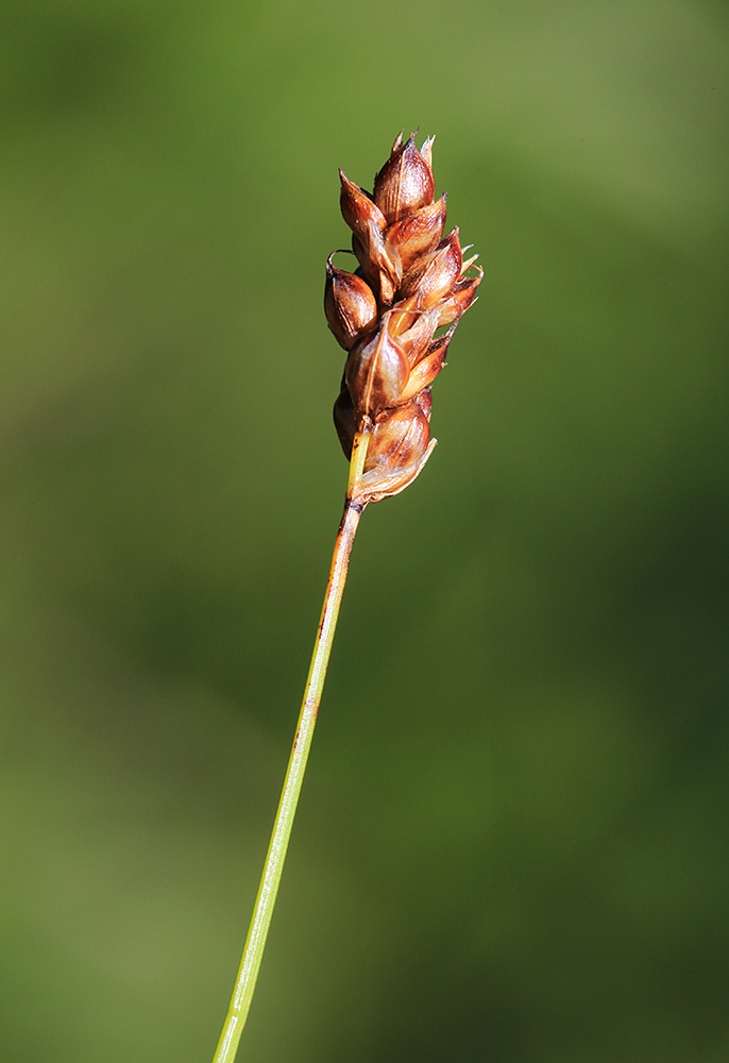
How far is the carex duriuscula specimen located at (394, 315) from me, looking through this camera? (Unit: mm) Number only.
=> 40
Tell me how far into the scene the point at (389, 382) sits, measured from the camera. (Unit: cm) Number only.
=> 3.9
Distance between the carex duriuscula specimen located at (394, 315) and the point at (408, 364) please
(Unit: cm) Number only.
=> 0.2
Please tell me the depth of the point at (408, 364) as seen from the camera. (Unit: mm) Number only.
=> 40
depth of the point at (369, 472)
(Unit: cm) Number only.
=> 4.0
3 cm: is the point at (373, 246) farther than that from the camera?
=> yes
